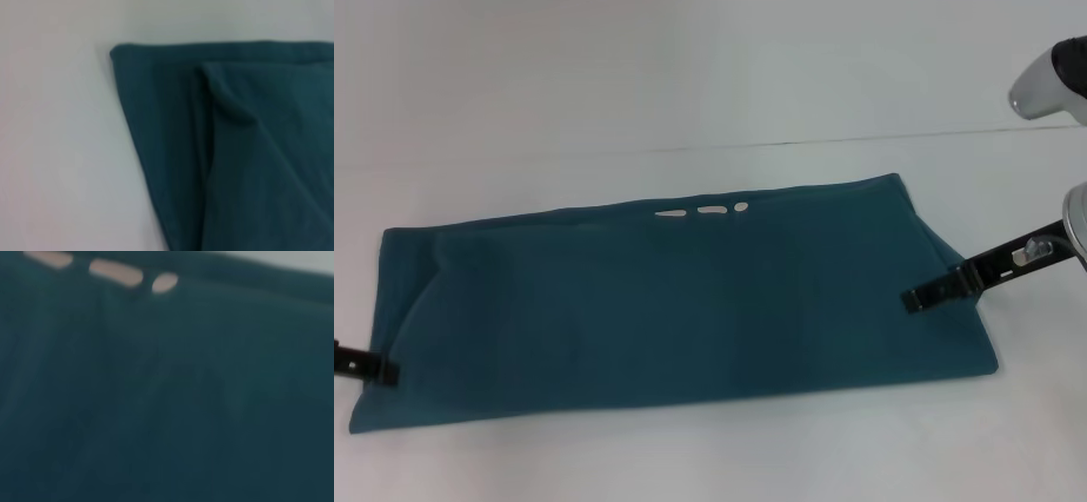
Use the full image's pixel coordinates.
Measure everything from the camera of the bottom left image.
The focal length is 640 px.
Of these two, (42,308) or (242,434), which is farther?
(42,308)

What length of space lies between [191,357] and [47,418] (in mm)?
75

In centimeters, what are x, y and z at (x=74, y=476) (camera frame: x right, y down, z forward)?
(-4.2, 4.5, 29.4)

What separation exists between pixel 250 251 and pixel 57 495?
0.163 m

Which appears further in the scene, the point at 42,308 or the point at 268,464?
the point at 42,308

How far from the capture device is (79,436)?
0.304 meters

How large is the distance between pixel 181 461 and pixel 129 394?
0.045 metres

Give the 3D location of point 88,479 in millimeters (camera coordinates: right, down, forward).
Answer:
(-36, 47, 291)

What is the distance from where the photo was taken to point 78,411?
31.1cm

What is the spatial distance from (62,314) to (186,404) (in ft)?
0.287

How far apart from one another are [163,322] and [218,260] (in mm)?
51

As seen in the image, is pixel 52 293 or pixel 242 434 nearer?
pixel 242 434

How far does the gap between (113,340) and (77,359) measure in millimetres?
20

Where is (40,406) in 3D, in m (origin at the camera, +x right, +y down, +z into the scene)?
(-0.062, 0.015, 0.317)

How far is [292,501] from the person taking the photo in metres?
0.264

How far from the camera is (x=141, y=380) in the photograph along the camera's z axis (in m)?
0.311

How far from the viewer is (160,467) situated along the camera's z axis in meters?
0.286

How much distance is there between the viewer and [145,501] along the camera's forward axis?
28.0 cm

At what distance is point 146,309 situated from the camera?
33.0 cm

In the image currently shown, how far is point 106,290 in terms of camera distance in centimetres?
34.2

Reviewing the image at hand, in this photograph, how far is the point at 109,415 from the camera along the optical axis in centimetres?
30.6
